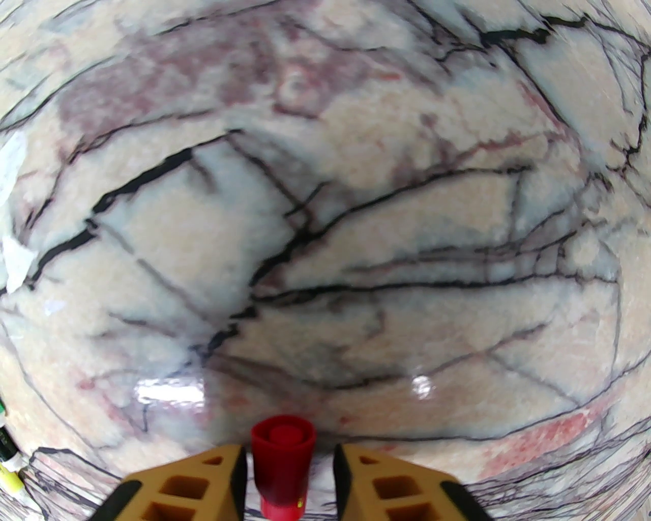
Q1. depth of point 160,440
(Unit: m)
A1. 0.100 meters.

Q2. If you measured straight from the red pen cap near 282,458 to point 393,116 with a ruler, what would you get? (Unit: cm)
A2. 9.4 centimeters.

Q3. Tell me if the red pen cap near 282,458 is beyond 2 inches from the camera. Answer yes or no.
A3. Yes.

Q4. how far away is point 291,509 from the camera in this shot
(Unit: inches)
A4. 3.4 inches.

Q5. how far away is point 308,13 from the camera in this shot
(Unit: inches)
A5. 2.9 inches.

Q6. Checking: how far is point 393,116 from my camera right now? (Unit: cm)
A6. 7.9 centimeters.

